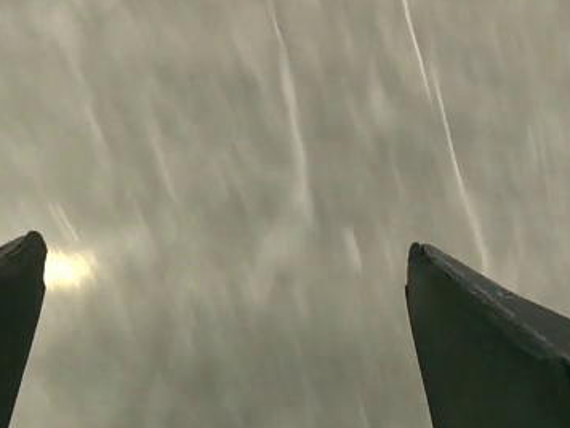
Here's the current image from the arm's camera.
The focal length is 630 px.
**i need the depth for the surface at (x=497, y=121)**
approx. 449 mm

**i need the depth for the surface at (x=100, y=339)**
approx. 355 mm

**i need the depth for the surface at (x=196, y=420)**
approx. 364 mm

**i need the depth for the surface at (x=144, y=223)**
approx. 371 mm

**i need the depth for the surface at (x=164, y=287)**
approx. 369 mm

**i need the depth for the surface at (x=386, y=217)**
approx. 415 mm

